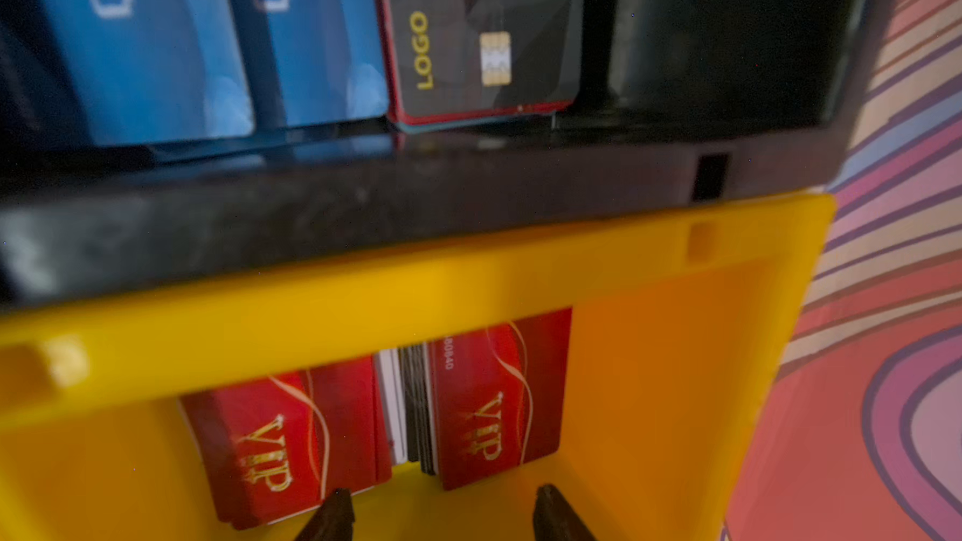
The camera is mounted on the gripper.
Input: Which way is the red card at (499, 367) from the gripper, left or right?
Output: Right
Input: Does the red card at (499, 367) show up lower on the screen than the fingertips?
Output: No
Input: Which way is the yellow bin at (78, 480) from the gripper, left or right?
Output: Left
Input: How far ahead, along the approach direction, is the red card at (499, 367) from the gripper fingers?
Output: 4.5 centimetres
